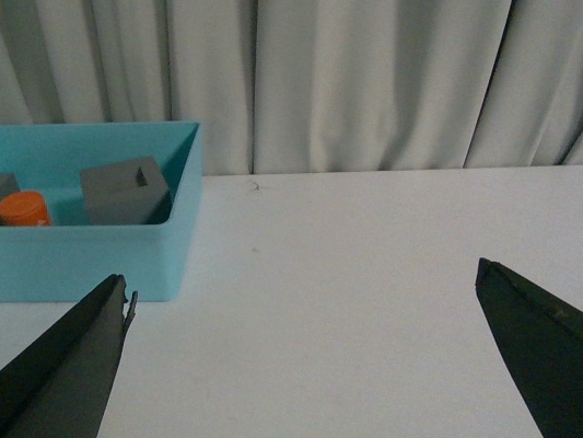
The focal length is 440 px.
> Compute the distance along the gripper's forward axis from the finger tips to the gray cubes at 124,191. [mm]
326 mm
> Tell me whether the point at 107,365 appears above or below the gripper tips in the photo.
below
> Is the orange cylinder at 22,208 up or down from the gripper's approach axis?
down
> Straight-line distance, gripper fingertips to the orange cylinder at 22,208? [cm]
42.7 cm
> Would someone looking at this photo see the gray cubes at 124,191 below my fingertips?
no
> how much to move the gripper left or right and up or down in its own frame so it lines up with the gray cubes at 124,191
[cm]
left: 14.4 cm, down: 17.6 cm
